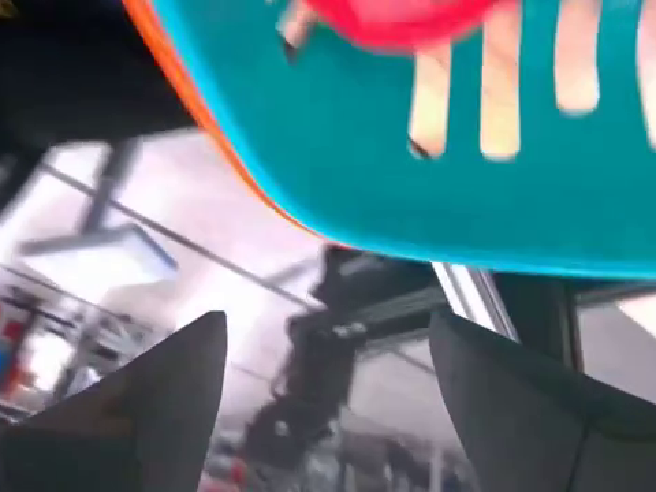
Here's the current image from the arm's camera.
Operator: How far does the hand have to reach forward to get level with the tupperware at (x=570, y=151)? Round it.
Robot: Approx. 6 centimetres.
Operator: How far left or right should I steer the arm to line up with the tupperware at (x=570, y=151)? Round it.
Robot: 9 centimetres right.
